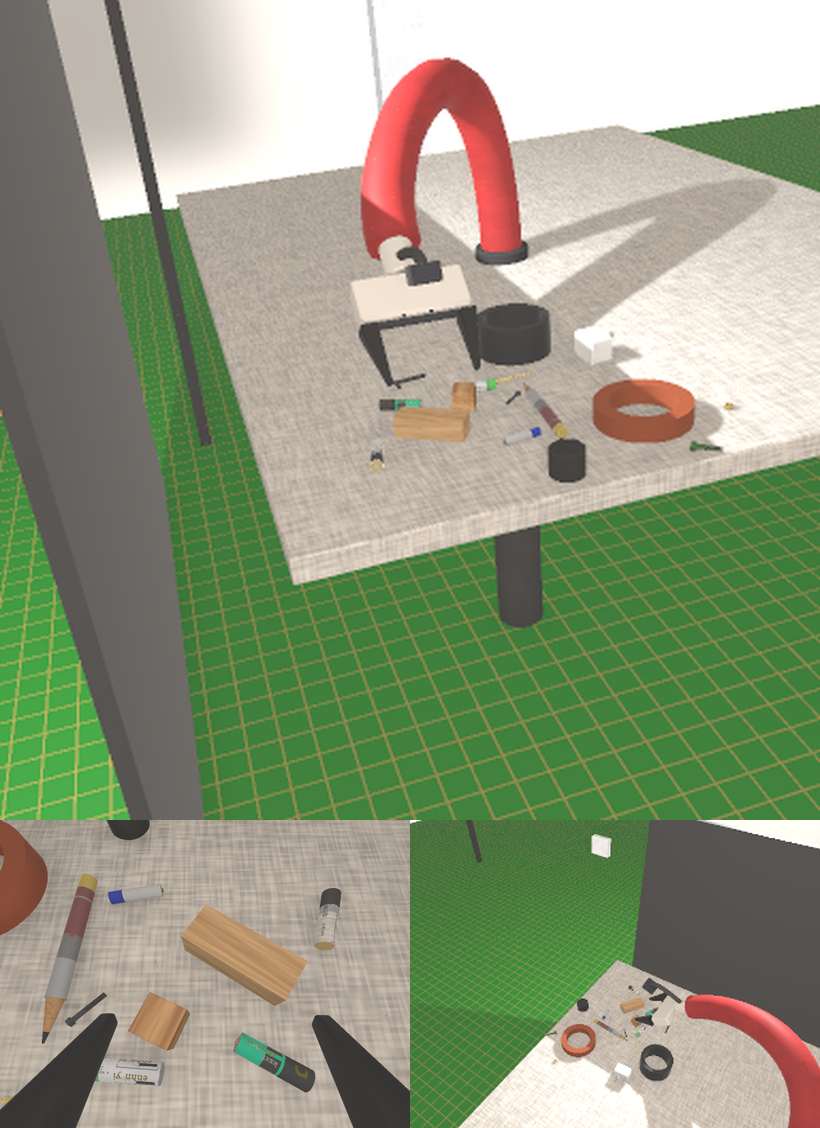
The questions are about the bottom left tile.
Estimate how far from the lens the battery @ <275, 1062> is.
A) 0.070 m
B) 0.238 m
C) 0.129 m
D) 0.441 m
C) 0.129 m
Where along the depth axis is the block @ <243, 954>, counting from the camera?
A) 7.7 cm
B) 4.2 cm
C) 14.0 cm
C) 14.0 cm
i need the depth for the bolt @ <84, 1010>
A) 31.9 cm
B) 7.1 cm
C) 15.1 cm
C) 15.1 cm
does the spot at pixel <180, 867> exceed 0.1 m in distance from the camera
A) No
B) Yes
B) Yes
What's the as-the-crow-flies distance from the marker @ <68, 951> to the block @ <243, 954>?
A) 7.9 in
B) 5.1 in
B) 5.1 in
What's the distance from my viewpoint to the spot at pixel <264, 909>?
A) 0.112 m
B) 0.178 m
B) 0.178 m
